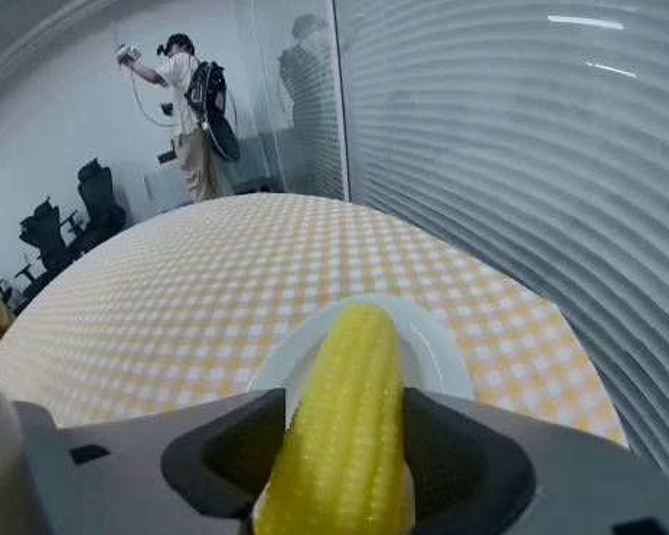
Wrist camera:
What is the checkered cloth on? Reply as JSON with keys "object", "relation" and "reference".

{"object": "checkered cloth", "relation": "on", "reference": "table"}

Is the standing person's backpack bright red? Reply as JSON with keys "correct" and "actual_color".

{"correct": false, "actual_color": "black"}

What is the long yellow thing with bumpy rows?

It is an ear of corn.

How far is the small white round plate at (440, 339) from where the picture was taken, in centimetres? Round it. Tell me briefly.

About 12 centimeters.

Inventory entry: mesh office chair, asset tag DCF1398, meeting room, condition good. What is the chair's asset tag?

DCF1398

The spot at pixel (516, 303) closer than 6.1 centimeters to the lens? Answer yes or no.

no

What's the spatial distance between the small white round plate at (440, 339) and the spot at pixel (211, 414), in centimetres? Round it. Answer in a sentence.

It comes to 13 centimeters.

